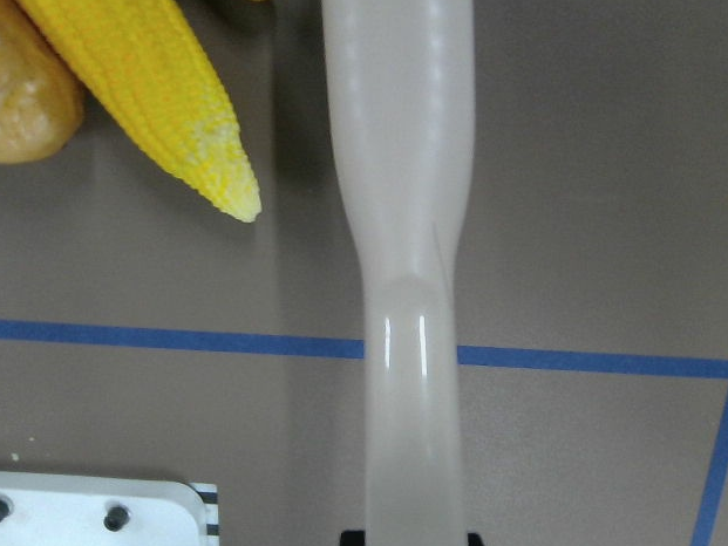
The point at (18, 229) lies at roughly 25.3 centimeters from the camera.
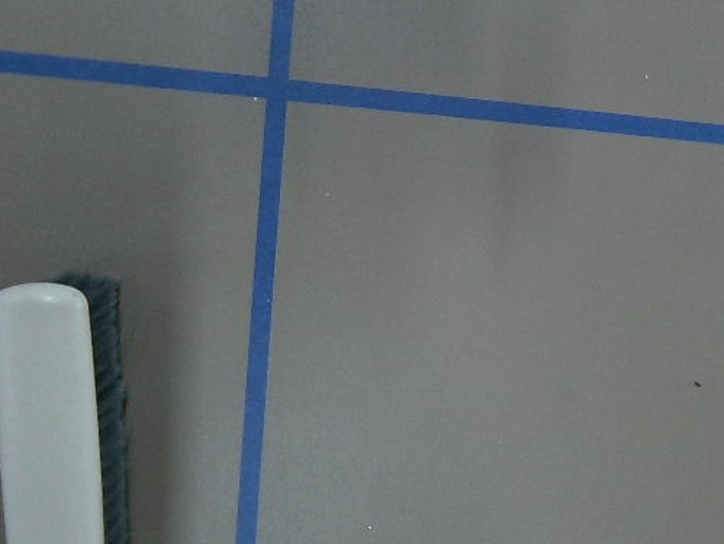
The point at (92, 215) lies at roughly 32.8 centimeters from the camera.
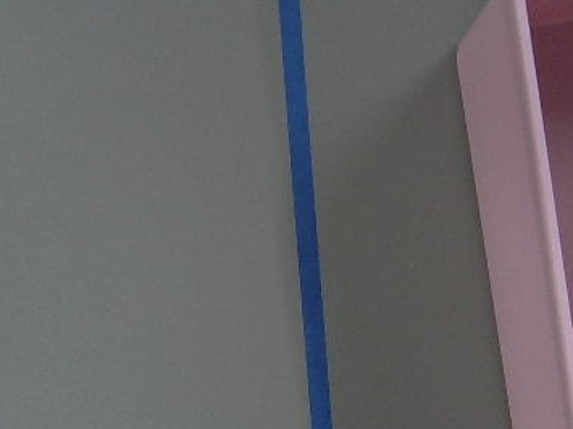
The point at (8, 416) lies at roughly 34.9 centimeters from the camera.
